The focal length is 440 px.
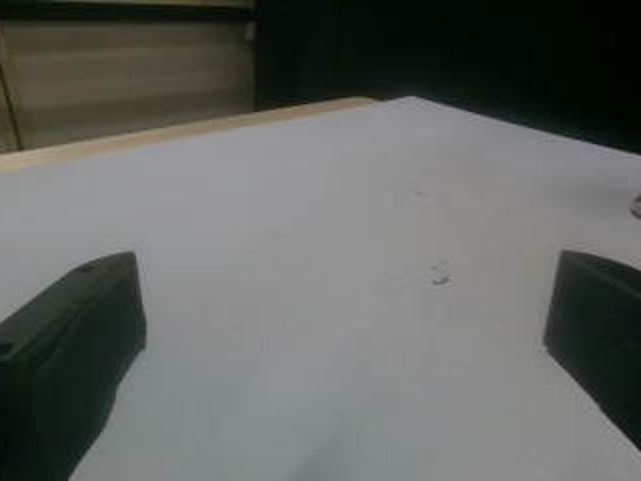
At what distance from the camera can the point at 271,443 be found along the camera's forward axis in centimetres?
16.6

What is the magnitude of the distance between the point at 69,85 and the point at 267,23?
645 mm

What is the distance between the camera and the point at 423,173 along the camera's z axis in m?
0.427

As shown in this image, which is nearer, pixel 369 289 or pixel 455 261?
pixel 369 289

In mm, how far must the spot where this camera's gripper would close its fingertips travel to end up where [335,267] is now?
159

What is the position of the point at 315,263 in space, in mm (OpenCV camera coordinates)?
(-4, 15, 274)

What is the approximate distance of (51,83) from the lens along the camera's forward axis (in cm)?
126.5

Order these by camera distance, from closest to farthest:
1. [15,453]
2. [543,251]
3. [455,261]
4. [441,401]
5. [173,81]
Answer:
[15,453] < [441,401] < [455,261] < [543,251] < [173,81]

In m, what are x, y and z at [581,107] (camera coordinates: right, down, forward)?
(0.413, -0.211, 0.704)

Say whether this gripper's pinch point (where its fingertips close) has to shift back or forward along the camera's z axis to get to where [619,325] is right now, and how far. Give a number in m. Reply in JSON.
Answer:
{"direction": "back", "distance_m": 0.040}

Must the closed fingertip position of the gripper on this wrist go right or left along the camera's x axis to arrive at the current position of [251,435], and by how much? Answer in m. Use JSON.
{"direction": "left", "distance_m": 0.031}

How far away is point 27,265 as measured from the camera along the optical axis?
24.0cm

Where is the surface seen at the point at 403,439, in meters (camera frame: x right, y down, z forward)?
(0.033, 0.079, 0.174)

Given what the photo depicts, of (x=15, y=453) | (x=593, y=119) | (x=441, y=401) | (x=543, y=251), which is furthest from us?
(x=593, y=119)

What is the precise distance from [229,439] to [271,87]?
1.421 meters

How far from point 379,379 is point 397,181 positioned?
240 millimetres

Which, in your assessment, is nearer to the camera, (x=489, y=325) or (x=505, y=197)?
(x=489, y=325)

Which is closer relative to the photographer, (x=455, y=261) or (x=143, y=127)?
(x=455, y=261)

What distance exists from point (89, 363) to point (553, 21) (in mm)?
841

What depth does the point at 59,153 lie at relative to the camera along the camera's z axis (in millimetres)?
420

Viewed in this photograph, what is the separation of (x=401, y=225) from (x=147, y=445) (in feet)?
0.756

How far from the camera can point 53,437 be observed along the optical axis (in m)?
0.060

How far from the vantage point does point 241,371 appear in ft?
0.637

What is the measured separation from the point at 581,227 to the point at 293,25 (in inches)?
43.56

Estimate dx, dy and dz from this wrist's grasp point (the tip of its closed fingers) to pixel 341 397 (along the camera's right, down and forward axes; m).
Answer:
(0.005, 0.060, 0.074)

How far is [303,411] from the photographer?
180 millimetres

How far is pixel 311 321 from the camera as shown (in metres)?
0.228
